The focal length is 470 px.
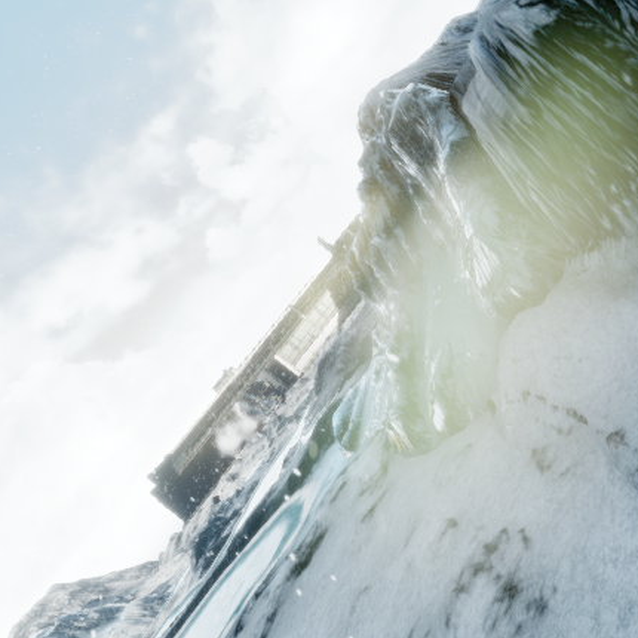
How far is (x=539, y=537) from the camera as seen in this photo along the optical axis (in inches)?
159

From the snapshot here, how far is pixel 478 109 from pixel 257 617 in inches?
380

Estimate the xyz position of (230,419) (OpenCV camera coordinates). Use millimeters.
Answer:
(-6925, 7889, 41411)

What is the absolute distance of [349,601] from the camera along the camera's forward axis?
7.03 m

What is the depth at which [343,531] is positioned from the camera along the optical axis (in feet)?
29.3

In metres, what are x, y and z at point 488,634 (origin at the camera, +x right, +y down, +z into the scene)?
(1.33, 2.39, 3.84)

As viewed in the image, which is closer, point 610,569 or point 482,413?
point 610,569

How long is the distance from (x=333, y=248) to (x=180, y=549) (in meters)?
27.4

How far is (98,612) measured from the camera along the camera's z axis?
101 feet

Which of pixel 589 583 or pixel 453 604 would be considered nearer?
pixel 589 583

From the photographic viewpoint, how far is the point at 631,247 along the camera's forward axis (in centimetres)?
437

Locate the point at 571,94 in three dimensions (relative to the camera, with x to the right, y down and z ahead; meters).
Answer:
(2.35, -2.09, 3.95)

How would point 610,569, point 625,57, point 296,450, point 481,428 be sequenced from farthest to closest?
point 296,450, point 481,428, point 625,57, point 610,569

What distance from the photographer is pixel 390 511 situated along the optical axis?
7811 millimetres

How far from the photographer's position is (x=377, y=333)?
12.0 meters

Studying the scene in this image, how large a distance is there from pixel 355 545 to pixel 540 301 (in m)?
5.04

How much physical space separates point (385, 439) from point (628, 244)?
6498 millimetres

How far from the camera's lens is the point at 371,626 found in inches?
232

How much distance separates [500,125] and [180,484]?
4127 cm

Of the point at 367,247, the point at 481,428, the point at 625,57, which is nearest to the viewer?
the point at 625,57

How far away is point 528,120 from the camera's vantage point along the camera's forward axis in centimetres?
451

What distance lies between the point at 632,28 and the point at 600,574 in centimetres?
419

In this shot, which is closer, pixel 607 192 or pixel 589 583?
pixel 589 583
